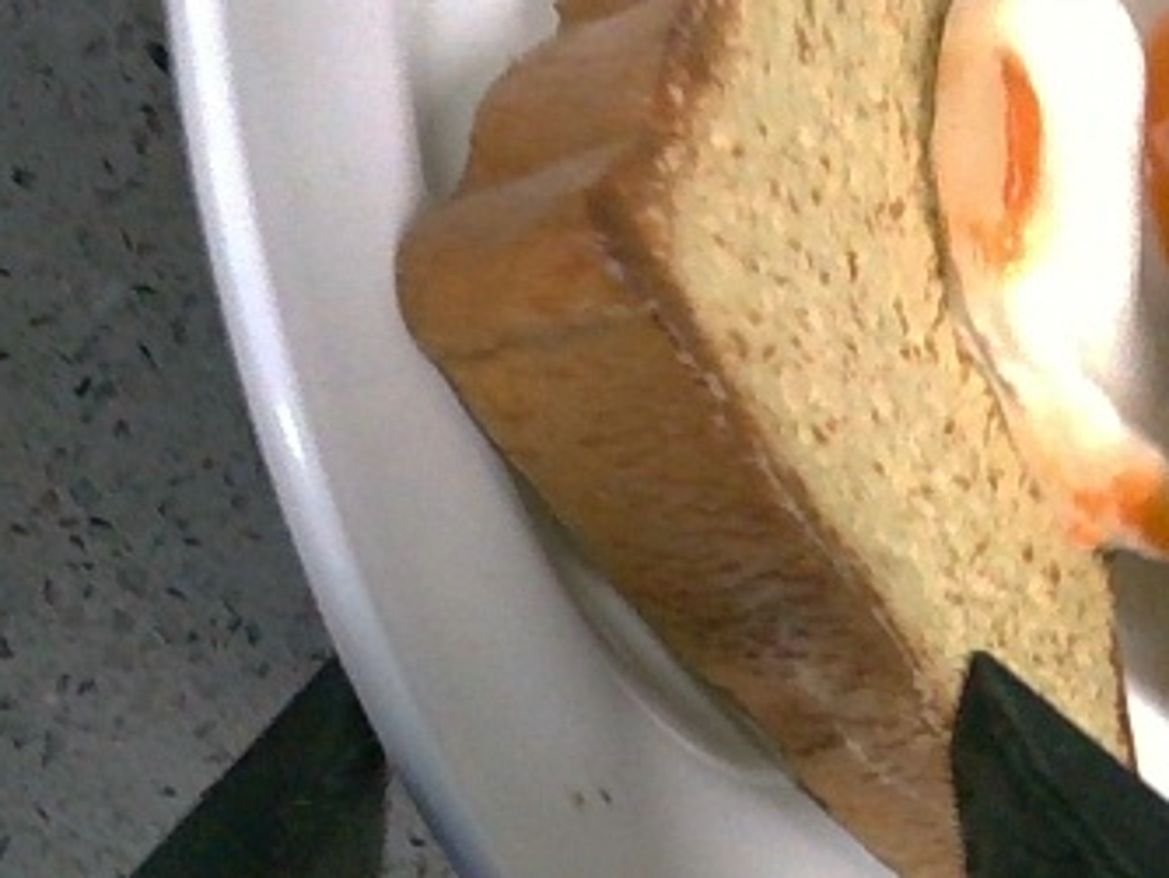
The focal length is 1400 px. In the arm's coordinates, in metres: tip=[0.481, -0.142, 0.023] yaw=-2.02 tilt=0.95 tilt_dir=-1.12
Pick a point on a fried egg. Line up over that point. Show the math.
Fried egg: pixel (1125, 211)
Spot straight below the gripper: (611, 731)
Offset right in the picture ≈ 0.062 m
Offset up in the picture ≈ 0.052 m
Picture right, in the arm's axes = (cos(yaw), sin(yaw)) = (cos(-2.02), sin(-2.02)) = (-0.434, -0.901)
Picture up, in the arm's axes = (-sin(yaw), cos(yaw)) = (0.901, -0.434)
Move = offset right × picture right + offset up × picture up = 0.062 × (-0.434, -0.901) + 0.052 × (0.901, -0.434) = (0.020, -0.078) m
Target = tip + move = (0.481, -0.142) + (0.020, -0.078) = (0.501, -0.220) m
Distance to move = √(0.020² + (-0.078)²) = 0.081 m
Lined up already (within 0.02 m)? 0.081 ≥ 0.02, so no
